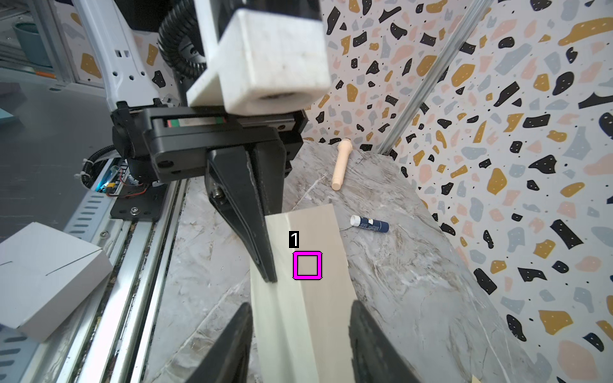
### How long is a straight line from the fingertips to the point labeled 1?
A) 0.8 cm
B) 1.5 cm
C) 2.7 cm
C

